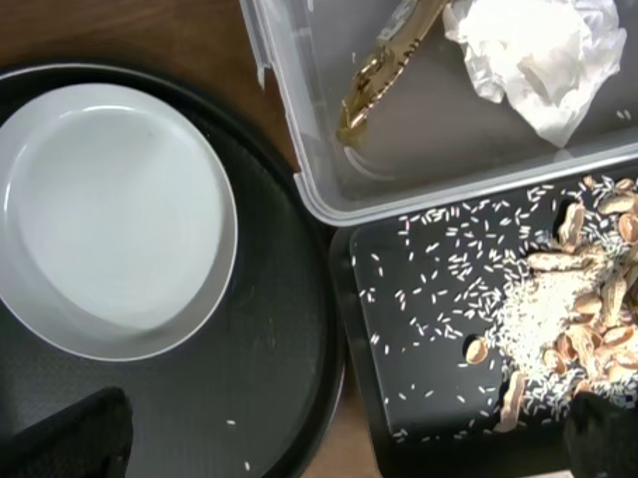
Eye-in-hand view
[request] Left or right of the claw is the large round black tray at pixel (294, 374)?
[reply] left
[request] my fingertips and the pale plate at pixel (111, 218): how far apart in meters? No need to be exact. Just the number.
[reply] 0.29
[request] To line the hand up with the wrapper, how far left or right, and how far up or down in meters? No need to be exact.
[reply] right: 0.02, up: 0.06
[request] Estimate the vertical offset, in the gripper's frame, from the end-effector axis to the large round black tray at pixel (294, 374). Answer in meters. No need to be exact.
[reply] down: 0.15
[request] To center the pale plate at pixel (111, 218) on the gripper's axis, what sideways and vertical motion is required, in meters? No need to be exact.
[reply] left: 0.17, down: 0.05
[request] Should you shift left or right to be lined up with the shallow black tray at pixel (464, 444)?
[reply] right
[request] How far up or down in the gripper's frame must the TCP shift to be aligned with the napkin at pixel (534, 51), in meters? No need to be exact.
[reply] up: 0.07
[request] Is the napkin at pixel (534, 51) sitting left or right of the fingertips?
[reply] right
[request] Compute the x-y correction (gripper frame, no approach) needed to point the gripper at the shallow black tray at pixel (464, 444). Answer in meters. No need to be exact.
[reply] right: 0.08, down: 0.20
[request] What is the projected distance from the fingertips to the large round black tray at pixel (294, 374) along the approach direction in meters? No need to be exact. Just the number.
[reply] 0.19
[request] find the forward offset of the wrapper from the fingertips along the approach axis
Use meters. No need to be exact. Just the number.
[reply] 0.22
